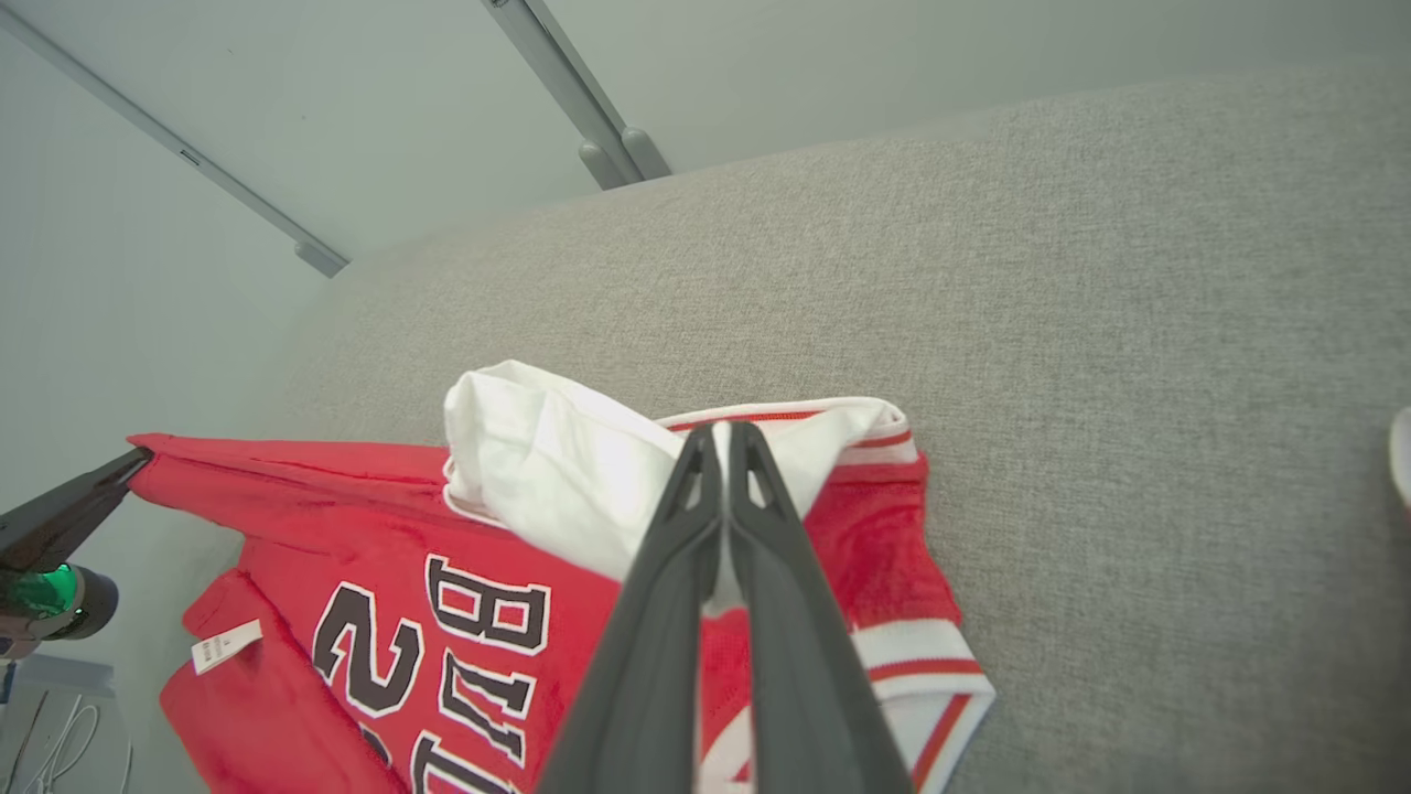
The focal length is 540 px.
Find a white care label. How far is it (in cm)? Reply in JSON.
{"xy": [223, 646], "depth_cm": 26.9}
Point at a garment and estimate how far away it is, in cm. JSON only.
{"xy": [404, 685], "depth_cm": 22.0}
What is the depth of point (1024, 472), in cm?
16.0
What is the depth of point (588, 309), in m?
0.305
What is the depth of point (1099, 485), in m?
0.150
